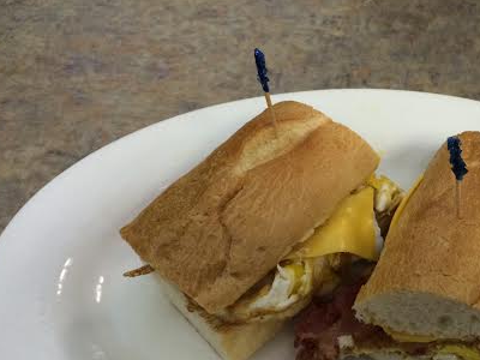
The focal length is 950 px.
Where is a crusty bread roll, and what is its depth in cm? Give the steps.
Pixel: (249, 204)
Opposite edges: (157, 271), (349, 130)
Apparent size = √((349 − 157)² + (271 − 130)²) = 238 px
Actual size ≈ 10.2 cm
Distance = focal length × actual size ÷ apparent size = 950 × 10.2 ÷ 238 = 40.7 cm
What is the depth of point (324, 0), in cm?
60.5
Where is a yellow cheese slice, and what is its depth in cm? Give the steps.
Pixel: (345, 231)
Opposite edges: (286, 258), (372, 210)
Apparent size = √((372 − 286)² + (258 − 210)²) = 98 px
Actual size ≈ 4.4 cm
Distance = focal length × actual size ÷ apparent size = 950 × 4.4 ÷ 98 = 42.7 cm
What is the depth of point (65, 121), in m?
0.516
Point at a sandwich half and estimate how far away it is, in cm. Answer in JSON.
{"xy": [455, 276], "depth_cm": 37.3}
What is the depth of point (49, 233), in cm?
41.9
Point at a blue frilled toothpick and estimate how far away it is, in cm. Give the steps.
Pixel: (264, 84)
Opposite edges: (255, 48), (277, 135)
Apparent size = √((277 − 255)² + (135 − 48)²) = 90 px
Actual size ≈ 3.7 cm
Distance = focal length × actual size ÷ apparent size = 950 × 3.7 ÷ 90 = 39.1 cm
